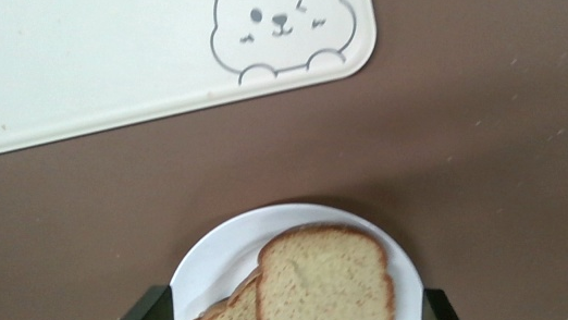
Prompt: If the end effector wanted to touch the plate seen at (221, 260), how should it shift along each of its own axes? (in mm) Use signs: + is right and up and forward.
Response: [-78, -59, 185]

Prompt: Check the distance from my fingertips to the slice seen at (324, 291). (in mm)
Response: 171

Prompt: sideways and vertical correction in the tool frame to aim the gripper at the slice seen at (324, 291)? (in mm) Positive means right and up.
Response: [9, -72]

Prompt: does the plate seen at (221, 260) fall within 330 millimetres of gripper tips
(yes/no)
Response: Yes.

